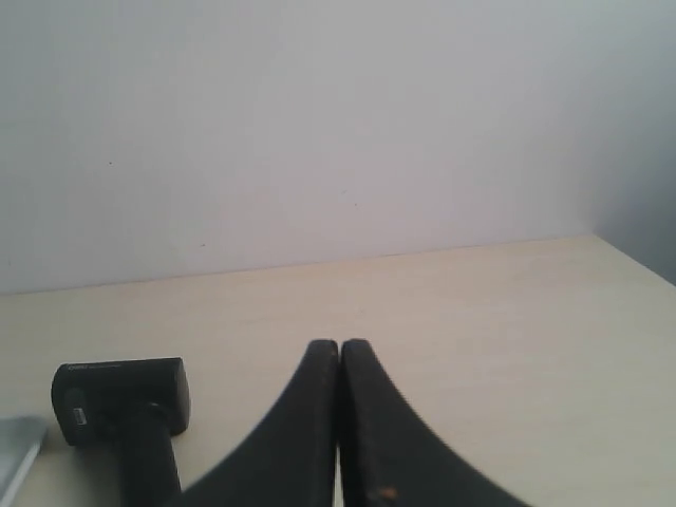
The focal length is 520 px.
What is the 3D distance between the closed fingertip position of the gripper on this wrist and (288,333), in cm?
44.3

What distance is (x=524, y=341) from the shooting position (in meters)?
0.51

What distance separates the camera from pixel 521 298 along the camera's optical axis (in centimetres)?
59.0

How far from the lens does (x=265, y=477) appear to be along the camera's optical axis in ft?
0.22

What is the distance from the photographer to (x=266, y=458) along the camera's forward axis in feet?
0.23

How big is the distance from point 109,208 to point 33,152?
0.339 ft

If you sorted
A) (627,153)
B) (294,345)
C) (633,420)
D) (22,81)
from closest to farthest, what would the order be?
(633,420), (294,345), (22,81), (627,153)

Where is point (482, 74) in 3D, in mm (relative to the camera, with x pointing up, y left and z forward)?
(190, -174, 627)

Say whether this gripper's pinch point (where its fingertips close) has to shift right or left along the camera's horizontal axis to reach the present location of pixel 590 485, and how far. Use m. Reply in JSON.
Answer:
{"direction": "right", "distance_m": 0.173}

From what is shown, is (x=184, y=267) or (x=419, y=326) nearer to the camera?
(x=419, y=326)

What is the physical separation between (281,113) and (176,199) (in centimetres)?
17.1

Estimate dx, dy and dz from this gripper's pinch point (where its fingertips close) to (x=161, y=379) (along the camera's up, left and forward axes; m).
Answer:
(-0.078, 0.131, 0.272)

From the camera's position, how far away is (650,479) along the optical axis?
1.171 ft

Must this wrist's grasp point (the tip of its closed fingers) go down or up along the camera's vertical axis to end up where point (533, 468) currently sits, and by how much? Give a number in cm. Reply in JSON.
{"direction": "down", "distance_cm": 13.5}

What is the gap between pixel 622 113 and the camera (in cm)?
66.5

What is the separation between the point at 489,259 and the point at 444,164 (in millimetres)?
139

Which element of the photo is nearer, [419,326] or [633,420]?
[633,420]

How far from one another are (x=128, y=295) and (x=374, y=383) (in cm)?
63.4

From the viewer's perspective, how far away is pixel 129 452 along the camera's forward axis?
0.36m

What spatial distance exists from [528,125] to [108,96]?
0.51 m

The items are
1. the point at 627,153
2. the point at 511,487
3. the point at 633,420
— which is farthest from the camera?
the point at 627,153

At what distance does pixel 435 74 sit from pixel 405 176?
0.13 metres

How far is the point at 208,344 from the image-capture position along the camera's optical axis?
1.781 ft

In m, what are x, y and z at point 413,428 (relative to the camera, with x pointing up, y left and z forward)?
(-0.030, -0.012, 0.080)

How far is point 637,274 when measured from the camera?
0.63 m

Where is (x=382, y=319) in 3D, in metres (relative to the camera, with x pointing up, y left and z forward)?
(-0.094, -0.050, 0.566)

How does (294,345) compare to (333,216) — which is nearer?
(294,345)
